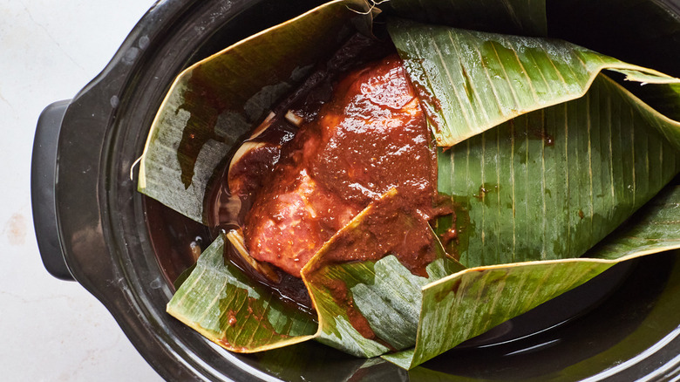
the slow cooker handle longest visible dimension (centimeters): 10.4
